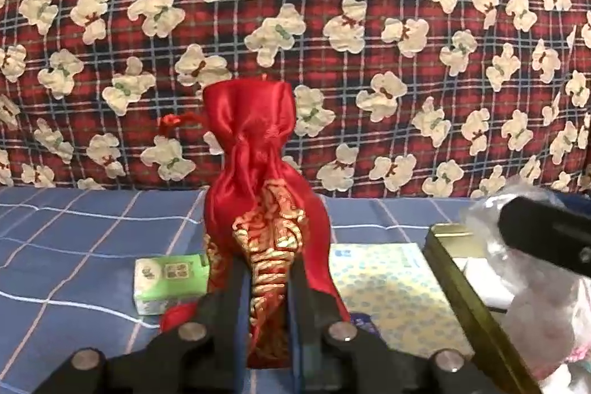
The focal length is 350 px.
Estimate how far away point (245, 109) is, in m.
0.127
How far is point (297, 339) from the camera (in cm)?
7.9
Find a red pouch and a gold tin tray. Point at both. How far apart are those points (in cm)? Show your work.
Red pouch: pixel (264, 215), depth ≈ 11.6 cm
Gold tin tray: pixel (481, 327), depth ≈ 18.2 cm
Offset across the image ≈ 16.7 cm
Depth offset = 18.2 - 11.6 = 6.6 cm
Total distance = sqrt(offset across the image^2 + depth offset^2) = sqrt(16.7^2 + 6.6^2) = 18.0 cm
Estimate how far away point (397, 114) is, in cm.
47.2
